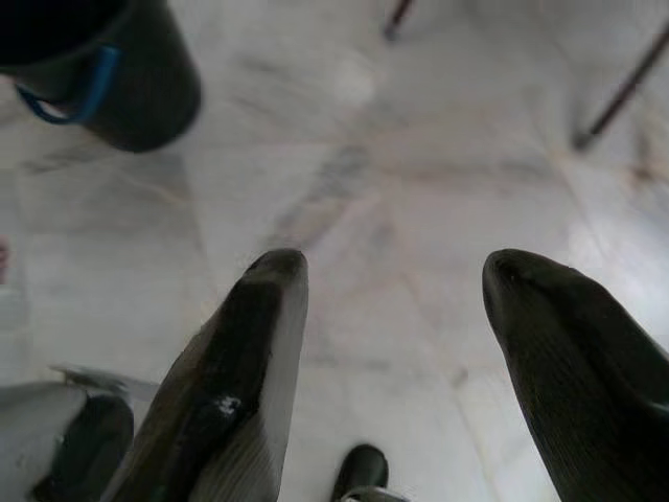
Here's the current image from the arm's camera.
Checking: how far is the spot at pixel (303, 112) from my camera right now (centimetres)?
The z-distance from the camera to the spot at pixel (303, 112) is 85.3 centimetres.

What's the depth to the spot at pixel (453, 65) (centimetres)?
From the viewpoint of this photo, the spot at pixel (453, 65) is 87.3 centimetres away.

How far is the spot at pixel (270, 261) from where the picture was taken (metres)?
The spot at pixel (270, 261) appears at a camera distance of 0.082 metres.

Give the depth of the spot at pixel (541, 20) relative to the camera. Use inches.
Looking through the camera, the spot at pixel (541, 20) is about 34.9 inches away.

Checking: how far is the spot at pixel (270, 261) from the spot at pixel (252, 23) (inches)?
The 3D distance between the spot at pixel (270, 261) and the spot at pixel (252, 23) comes to 37.1 inches.

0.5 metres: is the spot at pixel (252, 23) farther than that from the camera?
Yep

